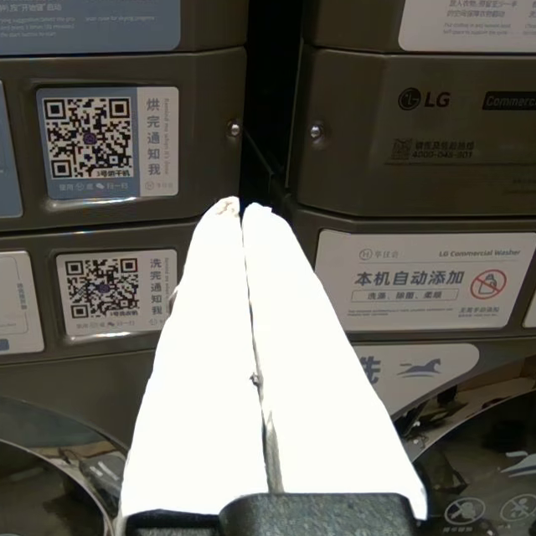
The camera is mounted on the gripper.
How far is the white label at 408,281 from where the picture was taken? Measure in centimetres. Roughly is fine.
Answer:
approx. 49 cm
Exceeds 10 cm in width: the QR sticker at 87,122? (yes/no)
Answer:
no
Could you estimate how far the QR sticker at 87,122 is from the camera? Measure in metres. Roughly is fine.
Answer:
approx. 0.40 m
